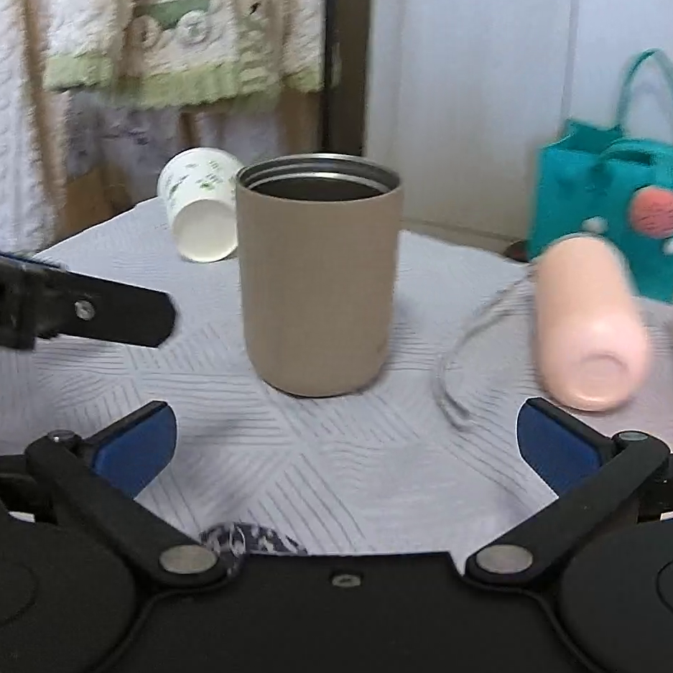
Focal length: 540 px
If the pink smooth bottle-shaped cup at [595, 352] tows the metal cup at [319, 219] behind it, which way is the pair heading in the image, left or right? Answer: Right.
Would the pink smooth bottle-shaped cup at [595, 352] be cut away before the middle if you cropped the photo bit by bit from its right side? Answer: Yes.
